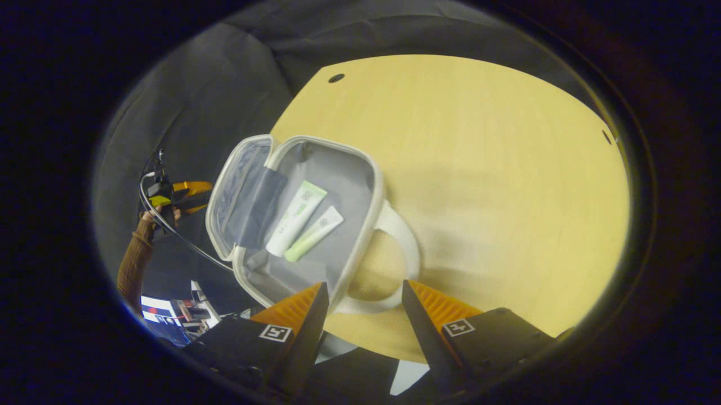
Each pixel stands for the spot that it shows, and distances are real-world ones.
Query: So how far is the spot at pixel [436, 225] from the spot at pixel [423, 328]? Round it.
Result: About 6 inches.
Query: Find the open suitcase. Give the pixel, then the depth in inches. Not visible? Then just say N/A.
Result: [360, 169], 10 inches
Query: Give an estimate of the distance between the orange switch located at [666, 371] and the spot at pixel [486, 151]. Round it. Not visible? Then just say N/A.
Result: N/A
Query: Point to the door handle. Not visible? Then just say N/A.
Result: N/A
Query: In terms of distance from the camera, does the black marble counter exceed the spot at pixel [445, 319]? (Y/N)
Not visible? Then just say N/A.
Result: N/A
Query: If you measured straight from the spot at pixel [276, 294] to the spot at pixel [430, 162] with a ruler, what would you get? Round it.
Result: About 14 inches.
